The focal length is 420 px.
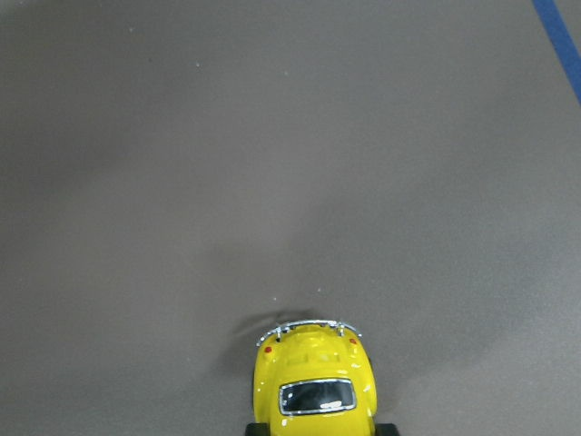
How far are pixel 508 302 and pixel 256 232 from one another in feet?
0.379

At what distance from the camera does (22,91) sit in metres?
0.193

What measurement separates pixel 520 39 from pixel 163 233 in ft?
0.624

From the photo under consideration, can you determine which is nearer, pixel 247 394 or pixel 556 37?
pixel 247 394

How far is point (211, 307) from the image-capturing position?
0.183 meters

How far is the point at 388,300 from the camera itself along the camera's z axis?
0.185 meters

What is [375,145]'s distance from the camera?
19.3cm

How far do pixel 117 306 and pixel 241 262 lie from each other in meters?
0.056

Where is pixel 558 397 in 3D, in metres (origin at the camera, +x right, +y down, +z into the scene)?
(0.116, 0.077, 0.181)

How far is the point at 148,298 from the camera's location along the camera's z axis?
183 millimetres

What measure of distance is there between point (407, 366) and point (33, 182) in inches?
7.22

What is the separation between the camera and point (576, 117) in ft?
0.643

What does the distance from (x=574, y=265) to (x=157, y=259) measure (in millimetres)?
185

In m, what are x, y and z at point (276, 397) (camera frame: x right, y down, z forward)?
(-0.005, 0.057, 0.136)

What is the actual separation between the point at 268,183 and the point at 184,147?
41 mm

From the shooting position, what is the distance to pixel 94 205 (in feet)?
0.613

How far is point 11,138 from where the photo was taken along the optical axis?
19.0cm

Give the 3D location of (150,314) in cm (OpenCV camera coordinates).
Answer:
(-6.0, 4.1, 18.2)

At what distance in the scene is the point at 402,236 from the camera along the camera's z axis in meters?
0.188

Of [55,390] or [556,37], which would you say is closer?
[55,390]

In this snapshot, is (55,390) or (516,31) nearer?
(55,390)
